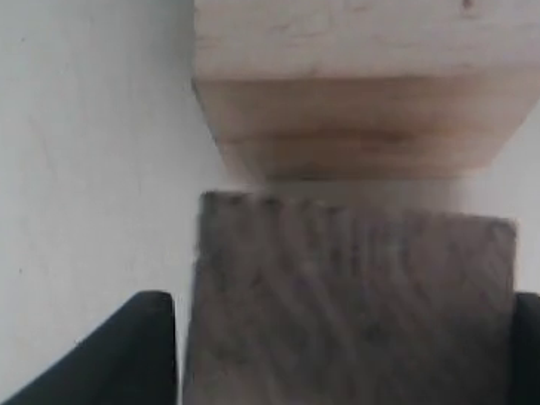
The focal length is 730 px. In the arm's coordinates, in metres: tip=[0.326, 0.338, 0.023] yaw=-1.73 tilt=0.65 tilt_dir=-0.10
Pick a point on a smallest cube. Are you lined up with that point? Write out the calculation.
Smallest cube: at (344, 365)
Where the gripper would land if lowered vertically: (331, 336)
Offset right in the picture ≈ 0.002 m
Offset up in the picture ≈ -0.005 m
Picture right, in the arm's axes = (cos(yaw), sin(yaw)) = (cos(-1.73), sin(-1.73)) = (-0.159, -0.987)
Picture up, in the arm's axes = (-sin(yaw), cos(yaw)) = (0.987, -0.159)
Move = offset right * picture right + offset up * picture up = 0.002 * (-0.159, -0.987) + (-0.005) * (0.987, -0.159) = (-0.005, -0.001) m
Goal = tip + move = (0.326, 0.338) + (-0.005, -0.001) = (0.321, 0.337) m
Distance to move = sqrt((-0.005)^2 + (-0.001)^2) = 0.005 m
Lined up (within 0.02 m)? 0.005 < 0.02, so yes
